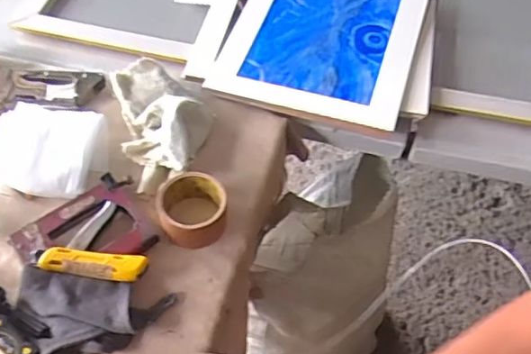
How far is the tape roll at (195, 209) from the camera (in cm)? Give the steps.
Edge pixels: (191, 171), (191, 249)
Actual size ≈ 9.9 cm
Size in the image = 249 − 171 = 78 px
Focal length ≈ 550 px
Distance = focal length × actual size ÷ size in the image = 550 × 9.9 ÷ 78 = 69.8 cm
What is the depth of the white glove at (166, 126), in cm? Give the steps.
Edge pixels: (147, 58), (147, 195)
Actual size ≈ 19.5 cm
Size in the image = 195 − 58 = 137 px
Distance = focal length × actual size ÷ size in the image = 550 × 19.5 ÷ 137 = 78.3 cm
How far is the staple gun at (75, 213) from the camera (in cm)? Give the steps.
Edge pixels: (22, 261), (133, 189)
Actual size ≈ 17.0 cm
Size in the image = √((133 − 22)² + (261 − 189)²) = 132 px
Distance = focal length × actual size ÷ size in the image = 550 × 17.0 ÷ 132 = 70.8 cm
